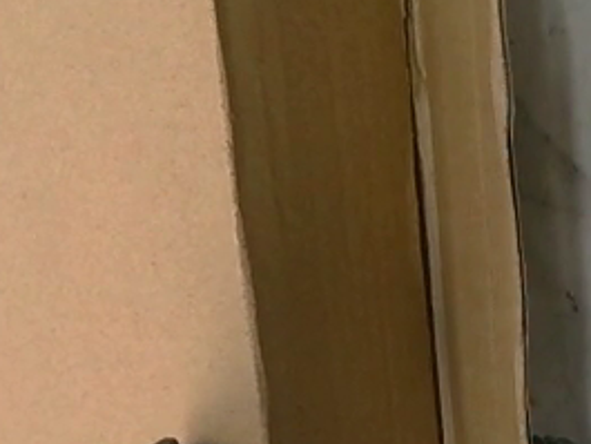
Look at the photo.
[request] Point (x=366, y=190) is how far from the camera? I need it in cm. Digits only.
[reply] 15.5
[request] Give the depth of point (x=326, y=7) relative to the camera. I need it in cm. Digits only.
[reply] 15.1
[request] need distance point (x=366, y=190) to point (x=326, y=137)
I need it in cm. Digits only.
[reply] 1.3
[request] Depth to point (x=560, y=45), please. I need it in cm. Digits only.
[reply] 15.4
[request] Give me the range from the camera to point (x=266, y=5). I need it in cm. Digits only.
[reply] 14.3
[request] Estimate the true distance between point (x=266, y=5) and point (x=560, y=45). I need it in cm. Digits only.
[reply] 5.2
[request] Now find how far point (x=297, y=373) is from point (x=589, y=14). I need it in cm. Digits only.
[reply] 7.8
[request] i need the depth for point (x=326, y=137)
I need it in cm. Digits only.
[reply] 14.9
